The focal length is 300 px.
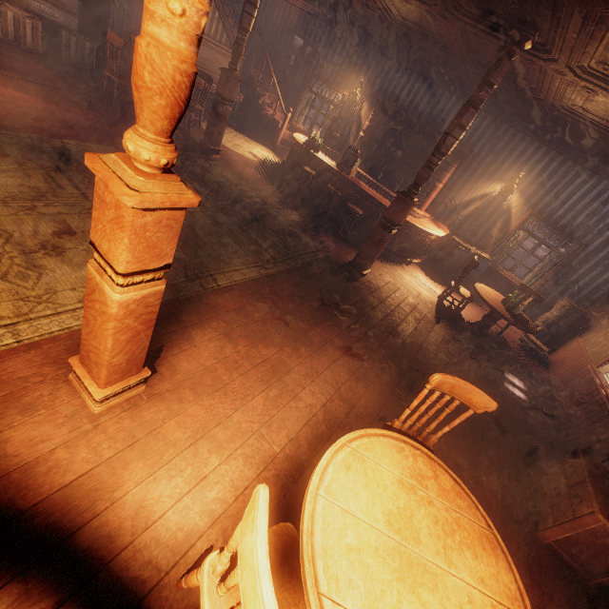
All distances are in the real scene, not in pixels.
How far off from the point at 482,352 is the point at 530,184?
16.6ft

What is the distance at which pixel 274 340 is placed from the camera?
137 inches

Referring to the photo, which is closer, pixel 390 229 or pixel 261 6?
pixel 390 229

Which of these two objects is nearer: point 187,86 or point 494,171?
point 187,86

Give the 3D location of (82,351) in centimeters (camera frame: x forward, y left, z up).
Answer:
(201, 147, -31)

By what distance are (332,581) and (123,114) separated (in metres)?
8.21

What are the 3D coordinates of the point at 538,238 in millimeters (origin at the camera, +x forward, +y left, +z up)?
(8070, -6191, 1753)

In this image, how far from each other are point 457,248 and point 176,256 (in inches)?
277

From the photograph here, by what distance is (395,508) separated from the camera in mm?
1722

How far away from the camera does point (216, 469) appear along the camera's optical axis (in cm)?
220

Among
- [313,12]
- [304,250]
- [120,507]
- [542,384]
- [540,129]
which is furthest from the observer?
[313,12]

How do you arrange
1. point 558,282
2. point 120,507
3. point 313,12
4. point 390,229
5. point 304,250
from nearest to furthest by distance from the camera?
point 120,507
point 390,229
point 304,250
point 558,282
point 313,12

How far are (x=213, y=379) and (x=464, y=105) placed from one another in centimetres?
482

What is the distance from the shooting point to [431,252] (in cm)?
947

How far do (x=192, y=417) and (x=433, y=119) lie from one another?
390 inches

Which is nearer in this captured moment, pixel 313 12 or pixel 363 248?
pixel 363 248

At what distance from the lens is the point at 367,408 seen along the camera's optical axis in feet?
11.1

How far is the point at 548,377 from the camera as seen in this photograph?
6695 millimetres

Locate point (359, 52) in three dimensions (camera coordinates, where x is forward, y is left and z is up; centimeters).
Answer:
(927, -166, 766)

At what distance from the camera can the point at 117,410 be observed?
2178 mm

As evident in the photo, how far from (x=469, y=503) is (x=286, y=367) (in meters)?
1.90

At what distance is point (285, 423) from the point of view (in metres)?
2.74

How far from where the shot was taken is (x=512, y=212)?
27.1 ft
